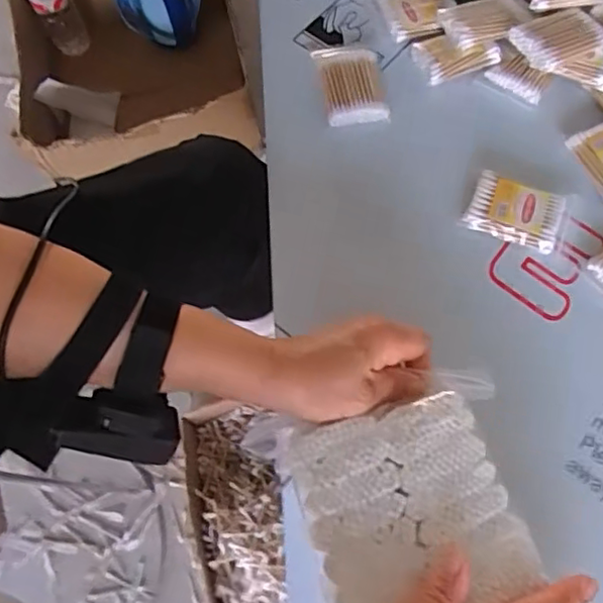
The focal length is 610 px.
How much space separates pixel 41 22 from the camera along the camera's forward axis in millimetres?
1068

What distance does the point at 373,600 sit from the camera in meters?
0.36

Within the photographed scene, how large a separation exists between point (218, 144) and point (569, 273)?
1.026ft

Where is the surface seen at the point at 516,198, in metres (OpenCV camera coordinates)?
(0.178, -0.085, 0.483)

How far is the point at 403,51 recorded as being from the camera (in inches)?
21.90

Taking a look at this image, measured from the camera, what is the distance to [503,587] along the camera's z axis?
1.167 ft

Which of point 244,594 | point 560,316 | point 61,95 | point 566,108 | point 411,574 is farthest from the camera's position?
point 61,95

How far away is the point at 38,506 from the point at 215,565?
0.855 ft

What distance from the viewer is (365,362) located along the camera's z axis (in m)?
0.38

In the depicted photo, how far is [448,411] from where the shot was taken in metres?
0.39

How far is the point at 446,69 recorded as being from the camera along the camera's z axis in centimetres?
53.2

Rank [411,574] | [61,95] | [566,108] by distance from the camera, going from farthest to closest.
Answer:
[61,95] → [566,108] → [411,574]

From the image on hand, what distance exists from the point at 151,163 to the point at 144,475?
20.29 inches

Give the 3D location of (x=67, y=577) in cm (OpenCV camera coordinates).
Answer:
(-29.0, 33.9, 87.1)

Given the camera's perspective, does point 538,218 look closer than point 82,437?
No

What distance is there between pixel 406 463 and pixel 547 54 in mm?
360

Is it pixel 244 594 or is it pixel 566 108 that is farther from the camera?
pixel 244 594

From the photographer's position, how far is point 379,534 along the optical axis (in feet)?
1.22

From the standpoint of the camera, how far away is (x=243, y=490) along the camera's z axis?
2.747 ft

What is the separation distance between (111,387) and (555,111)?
0.43 m

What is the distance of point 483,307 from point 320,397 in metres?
0.18

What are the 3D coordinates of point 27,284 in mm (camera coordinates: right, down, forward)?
(-145, -12, 348)

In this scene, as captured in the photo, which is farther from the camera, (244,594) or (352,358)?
(244,594)
